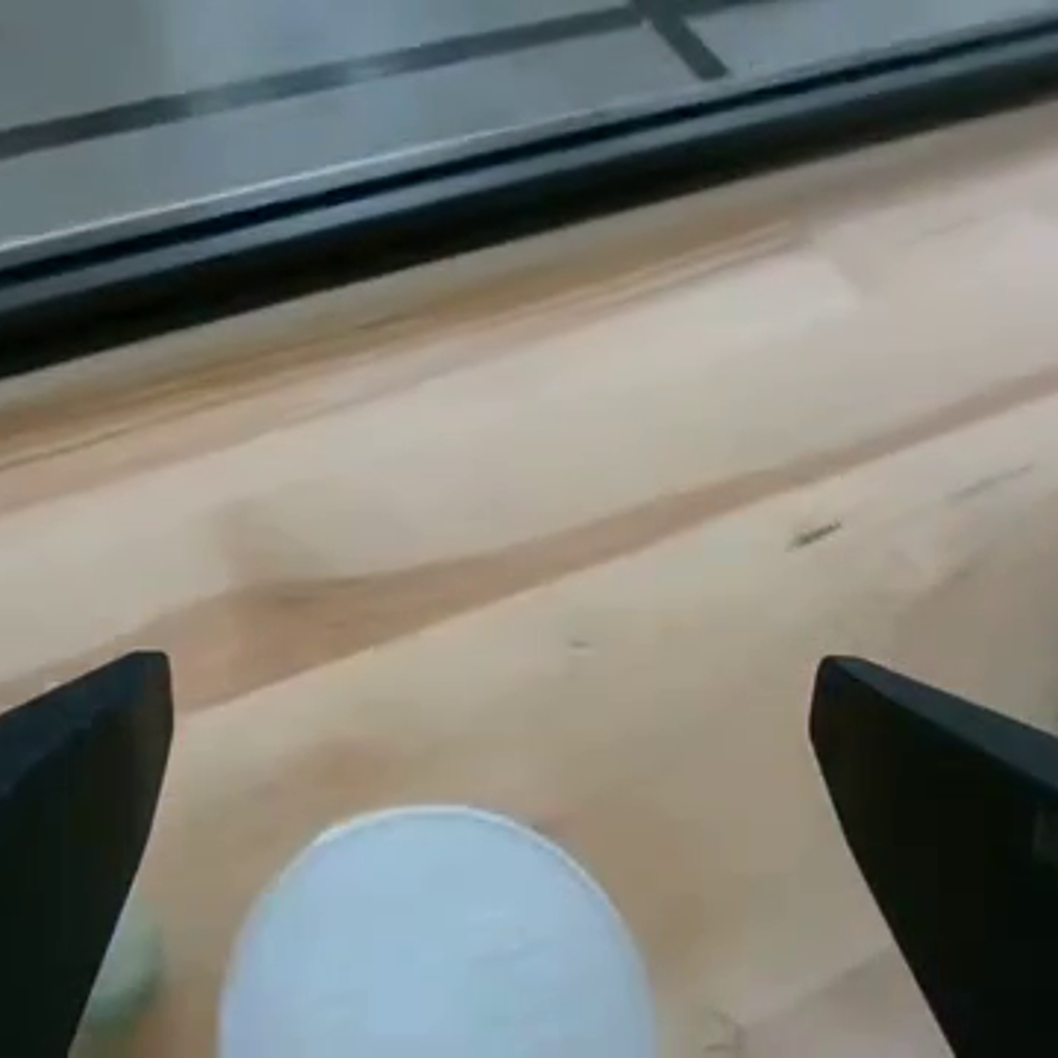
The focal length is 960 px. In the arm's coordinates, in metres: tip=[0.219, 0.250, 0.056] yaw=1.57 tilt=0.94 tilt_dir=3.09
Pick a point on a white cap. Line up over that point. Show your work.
White cap: pixel (433, 944)
Going straight down, the gripper lands at: (461, 870)
Gap right in the image ≈ -0.009 m
Gap up in the image ≈ -0.025 m
Image right, in the arm's axes = (cos(yaw), sin(yaw)) = (cos(1.57), sin(1.57)) = (0.001, 1.000)
Image up, in the arm's axes = (-sin(yaw), cos(yaw)) = (-1.000, 0.001)
Move = gap right * image right + gap up * image up = -0.009 * (0.001, 1.000) + (-0.025) * (-1.000, 0.001) = (0.025, -0.009) m
New position = tip + move = (0.219, 0.250) + (0.025, -0.009) = (0.244, 0.241) m
Distance to move = sqrt(0.025^2 + (-0.009)^2) = 0.027 m
Lined up before moving (within 0.02 m)? 0.027 >= 0.02, so no
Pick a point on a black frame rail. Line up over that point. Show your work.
Black frame rail: pixel (362, 207)
Going straight down, the gripper lands at: (461, 870)
Gap right in the image ≈ -0.022 m
Gap up in the image ≈ 0.164 m
Image right, in the arm's axes = (cos(yaw), sin(yaw)) = (cos(1.57), sin(1.57)) = (0.001, 1.000)
Image up, in the arm's axes = (-sin(yaw), cos(yaw)) = (-1.000, 0.001)
Move = gap right * image right + gap up * image up = -0.022 * (0.001, 1.000) + 0.164 * (-1.000, 0.001) = (-0.164, -0.022) m
New position = tip + move = (0.219, 0.250) + (-0.164, -0.022) = (0.055, 0.228) m
Distance to move = sqrt((-0.164)^2 + (-0.022)^2) = 0.165 m
Lined up before moving (within 0.02 m)? 0.165 >= 0.02, so no
